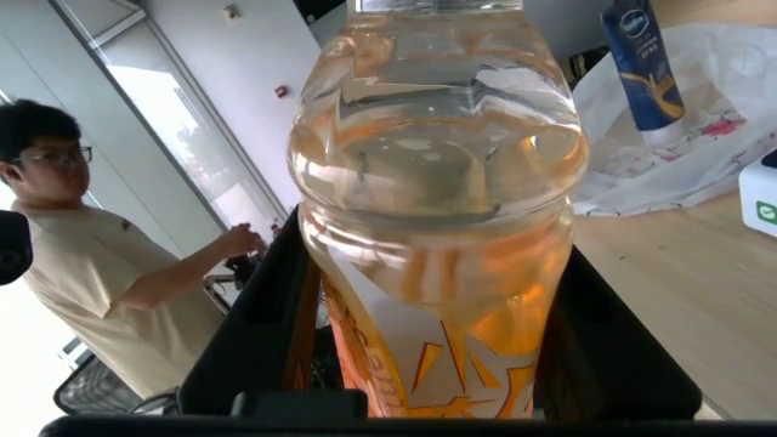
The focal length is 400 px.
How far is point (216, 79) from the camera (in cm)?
384.3
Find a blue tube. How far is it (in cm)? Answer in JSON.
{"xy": [629, 22], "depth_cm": 49.0}
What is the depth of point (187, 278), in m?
1.292
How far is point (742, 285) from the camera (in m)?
0.291
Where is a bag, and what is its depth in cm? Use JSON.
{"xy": [644, 177], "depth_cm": 42.9}
